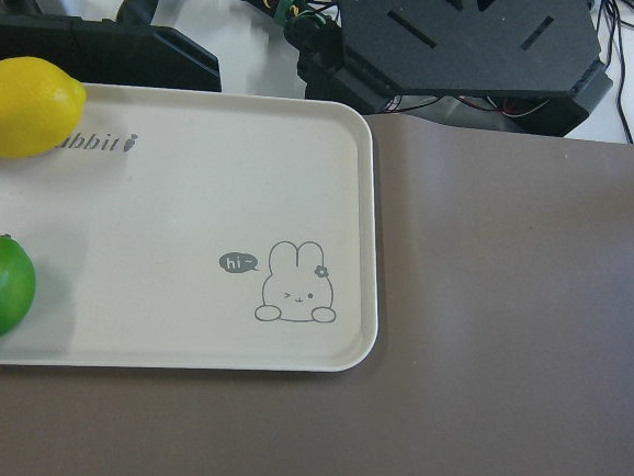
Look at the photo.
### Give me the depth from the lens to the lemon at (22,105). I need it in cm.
35.4 centimeters

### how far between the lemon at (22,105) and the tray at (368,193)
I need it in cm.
25.7 centimeters

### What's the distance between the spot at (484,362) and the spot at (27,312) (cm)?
33.1 centimeters

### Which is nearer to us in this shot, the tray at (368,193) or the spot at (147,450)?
The spot at (147,450)

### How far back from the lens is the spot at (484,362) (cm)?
38.2 centimeters

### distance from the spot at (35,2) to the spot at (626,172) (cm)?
60.4 centimeters

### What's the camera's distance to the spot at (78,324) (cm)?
35.8 centimeters

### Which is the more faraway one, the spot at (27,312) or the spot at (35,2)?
The spot at (35,2)

